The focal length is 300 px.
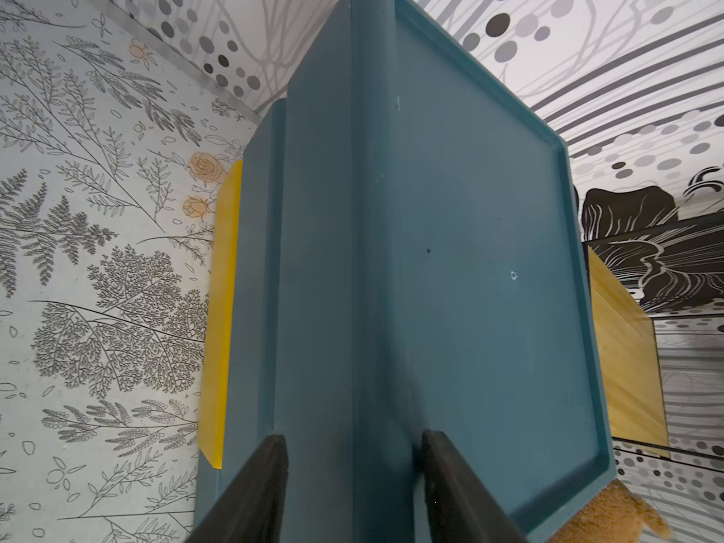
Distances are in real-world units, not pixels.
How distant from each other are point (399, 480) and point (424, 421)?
2.5 centimetres

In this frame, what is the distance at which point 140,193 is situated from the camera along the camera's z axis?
0.24m

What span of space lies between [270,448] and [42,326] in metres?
0.22

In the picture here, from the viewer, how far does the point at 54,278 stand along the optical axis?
20.3 cm

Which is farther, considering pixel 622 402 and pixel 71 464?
pixel 622 402

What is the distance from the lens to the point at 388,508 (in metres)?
0.08

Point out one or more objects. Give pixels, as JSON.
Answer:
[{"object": "thin yellow strip", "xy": [222, 306]}]

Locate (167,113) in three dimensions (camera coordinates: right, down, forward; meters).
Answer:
(-0.176, -0.134, 0.267)

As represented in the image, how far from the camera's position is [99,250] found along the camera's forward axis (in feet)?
0.72

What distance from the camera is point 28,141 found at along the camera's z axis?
20.5cm

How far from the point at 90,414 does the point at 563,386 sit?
0.31 meters

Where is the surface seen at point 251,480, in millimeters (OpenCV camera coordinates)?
(-26, 46, 70)

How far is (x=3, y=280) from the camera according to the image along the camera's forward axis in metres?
0.19

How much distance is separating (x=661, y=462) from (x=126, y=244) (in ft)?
3.10

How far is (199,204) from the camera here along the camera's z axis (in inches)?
10.71

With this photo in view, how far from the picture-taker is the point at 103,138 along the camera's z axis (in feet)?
0.77

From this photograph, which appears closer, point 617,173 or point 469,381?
point 469,381

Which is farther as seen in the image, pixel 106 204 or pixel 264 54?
pixel 264 54
